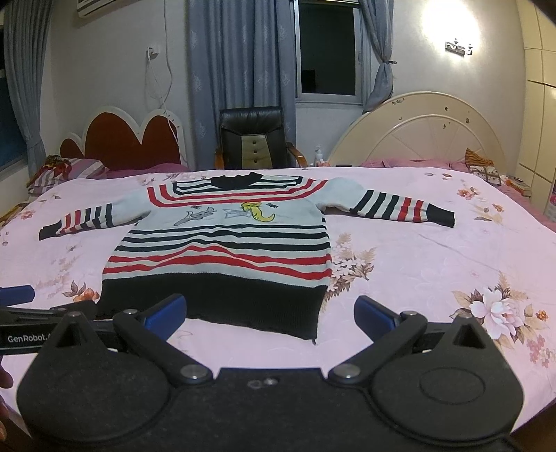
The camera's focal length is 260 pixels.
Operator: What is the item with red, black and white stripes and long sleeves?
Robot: It is a long-sleeved striped shirt laid out flat.
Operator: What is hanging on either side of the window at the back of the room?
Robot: Grey-blue curtains
Operator: how far away is the black leather chair at x=252, y=137 from the camera in this shot
Robot: About 5.4 ft
Operator: what's the real distance the black leather chair at x=252, y=137 to point x=108, y=67
Robot: About 4.9 ft
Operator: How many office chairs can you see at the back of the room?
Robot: One
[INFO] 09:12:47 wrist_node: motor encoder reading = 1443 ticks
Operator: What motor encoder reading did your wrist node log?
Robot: 1443 ticks
Operator: Please report the distance between the lens and point x=72, y=292.
Robot: About 1.2 ft
